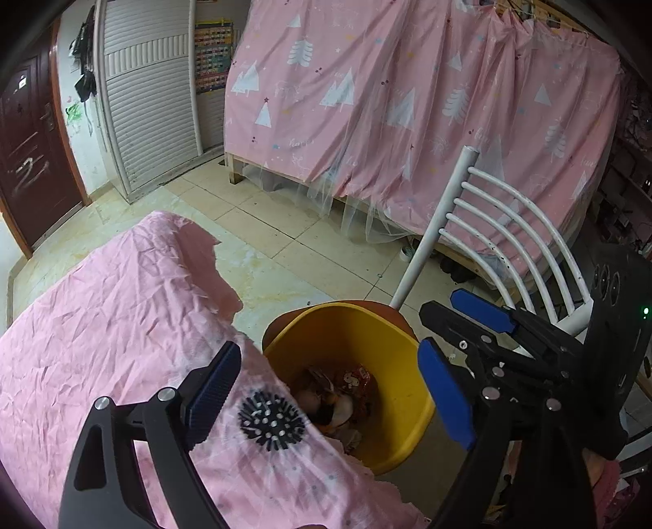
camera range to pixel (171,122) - 1.368 m
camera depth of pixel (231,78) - 1.092 m
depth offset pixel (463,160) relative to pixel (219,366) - 0.274 m
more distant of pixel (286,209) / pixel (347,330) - pixel (286,209)
